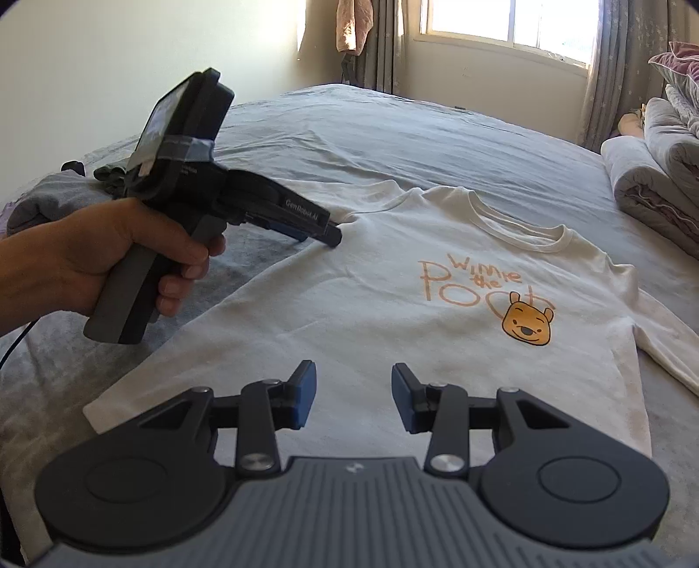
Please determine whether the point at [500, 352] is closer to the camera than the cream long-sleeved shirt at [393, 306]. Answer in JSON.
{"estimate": true}
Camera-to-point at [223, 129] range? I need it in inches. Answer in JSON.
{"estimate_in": 31.6}
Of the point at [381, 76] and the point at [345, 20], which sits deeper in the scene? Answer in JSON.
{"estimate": "point at [381, 76]"}
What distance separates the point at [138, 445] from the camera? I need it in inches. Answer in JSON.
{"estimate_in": 2.1}
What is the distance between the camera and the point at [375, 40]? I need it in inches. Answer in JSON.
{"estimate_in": 77.8}
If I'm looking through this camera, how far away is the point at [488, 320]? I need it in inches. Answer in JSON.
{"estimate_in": 9.9}
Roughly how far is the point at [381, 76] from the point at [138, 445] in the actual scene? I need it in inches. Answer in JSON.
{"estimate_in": 108.3}
